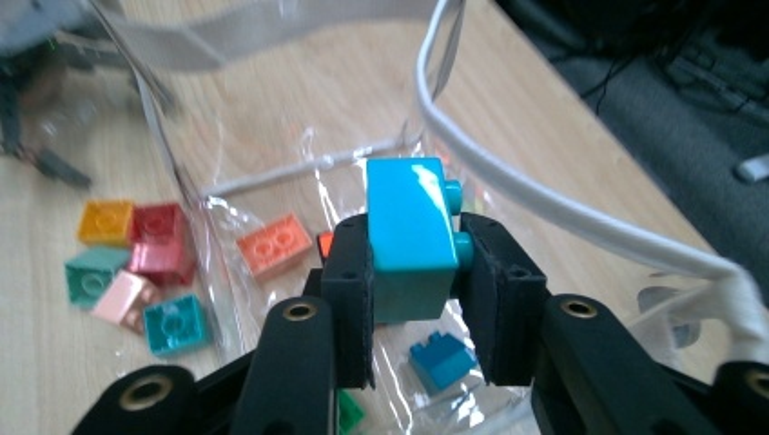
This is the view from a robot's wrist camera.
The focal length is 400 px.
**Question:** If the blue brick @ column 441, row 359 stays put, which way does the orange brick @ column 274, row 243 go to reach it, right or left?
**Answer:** Right

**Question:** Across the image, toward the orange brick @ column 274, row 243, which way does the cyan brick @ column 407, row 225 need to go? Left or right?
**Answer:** Left

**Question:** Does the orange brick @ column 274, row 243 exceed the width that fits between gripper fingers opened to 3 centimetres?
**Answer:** Yes

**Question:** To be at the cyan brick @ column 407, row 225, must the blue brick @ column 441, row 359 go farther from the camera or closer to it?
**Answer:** Closer

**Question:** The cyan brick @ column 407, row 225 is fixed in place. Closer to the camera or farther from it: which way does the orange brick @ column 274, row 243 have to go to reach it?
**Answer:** Closer

